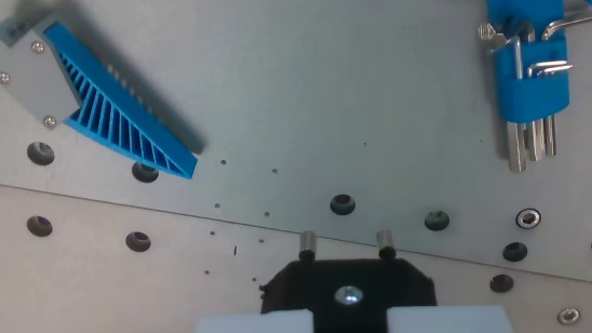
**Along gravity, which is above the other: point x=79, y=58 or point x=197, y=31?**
Point x=79, y=58

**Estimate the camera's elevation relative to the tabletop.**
401 millimetres

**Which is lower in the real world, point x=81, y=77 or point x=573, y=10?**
Point x=573, y=10

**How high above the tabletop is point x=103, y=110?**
32 millimetres

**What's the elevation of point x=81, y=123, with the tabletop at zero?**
33 millimetres

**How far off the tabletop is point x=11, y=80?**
41 millimetres

